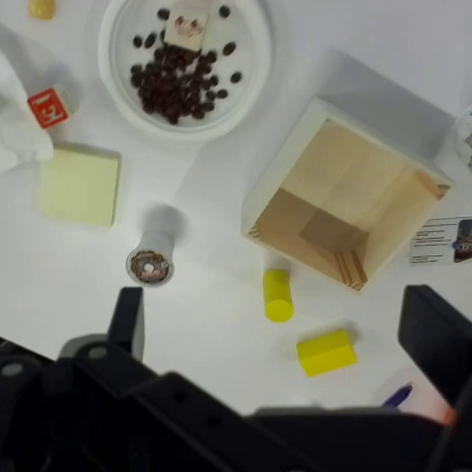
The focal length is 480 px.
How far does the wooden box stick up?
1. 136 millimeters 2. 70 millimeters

2. 70 millimeters

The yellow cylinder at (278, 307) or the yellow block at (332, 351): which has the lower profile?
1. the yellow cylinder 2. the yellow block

2. the yellow block

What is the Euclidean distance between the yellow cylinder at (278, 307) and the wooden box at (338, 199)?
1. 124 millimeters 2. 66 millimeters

1. 124 millimeters

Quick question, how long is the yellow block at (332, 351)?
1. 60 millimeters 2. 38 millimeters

1. 60 millimeters

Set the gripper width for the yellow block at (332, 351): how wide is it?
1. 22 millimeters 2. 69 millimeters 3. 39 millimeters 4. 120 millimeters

3. 39 millimeters

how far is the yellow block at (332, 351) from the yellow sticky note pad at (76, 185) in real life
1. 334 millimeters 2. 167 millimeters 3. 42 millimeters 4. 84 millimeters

1. 334 millimeters

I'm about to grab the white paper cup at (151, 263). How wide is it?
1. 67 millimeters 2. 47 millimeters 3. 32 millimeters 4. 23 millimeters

2. 47 millimeters

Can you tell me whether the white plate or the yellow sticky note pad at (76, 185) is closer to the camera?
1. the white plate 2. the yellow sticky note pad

1. the white plate

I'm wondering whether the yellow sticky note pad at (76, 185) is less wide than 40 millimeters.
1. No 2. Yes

1. No

